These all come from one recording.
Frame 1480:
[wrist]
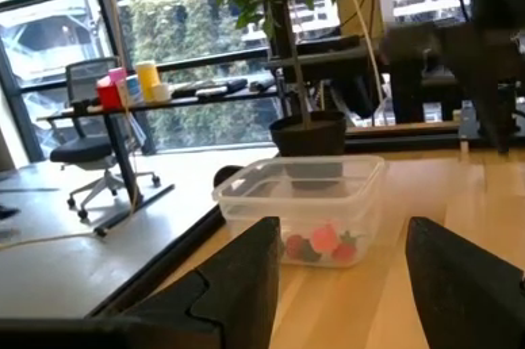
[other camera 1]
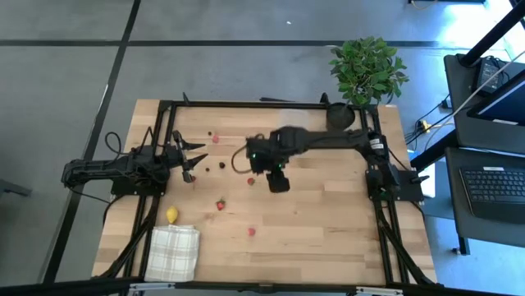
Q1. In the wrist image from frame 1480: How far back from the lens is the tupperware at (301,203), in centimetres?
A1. approximately 42.2 centimeters

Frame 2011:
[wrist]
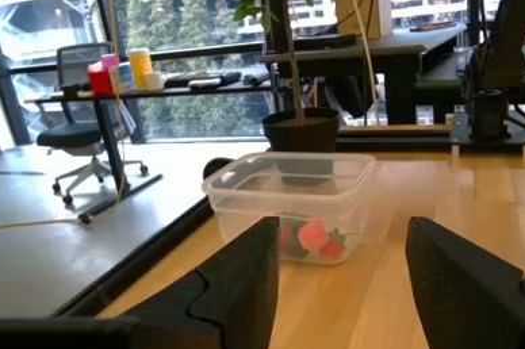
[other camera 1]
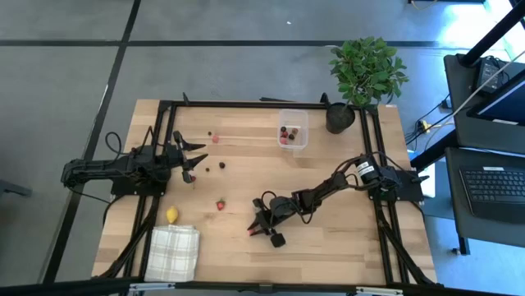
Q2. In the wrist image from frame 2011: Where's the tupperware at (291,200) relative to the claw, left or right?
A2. left

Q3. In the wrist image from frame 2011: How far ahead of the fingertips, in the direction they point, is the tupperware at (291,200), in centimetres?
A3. approximately 28.7 centimeters

